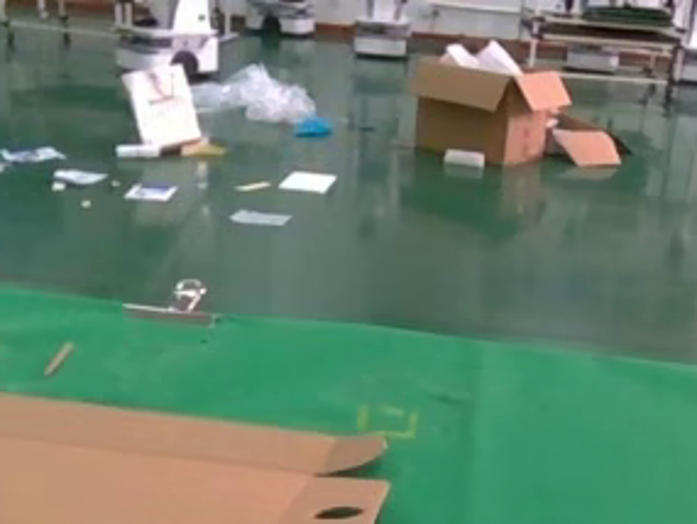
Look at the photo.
* **nearest to cam (the spot at <622, 233>|the spot at <683, 52>):** The spot at <622, 233>.
* **camera-nearest of the spot at <451, 202> and the spot at <321, 11>:** The spot at <451, 202>.
* **closer one (the spot at <55, 282>, the spot at <306, 52>):** The spot at <55, 282>.
* **viewer distance to the spot at <575, 194>:** 3.9 metres.
* **the spot at <622, 233> to the spot at <321, 11> straight line:** 3.3 metres.
* **straight-line distance the spot at <55, 282> to the spot at <575, 194>:** 2.1 metres.
* **the spot at <683, 52> ↔ the spot at <451, 202> distance:** 2.6 metres.
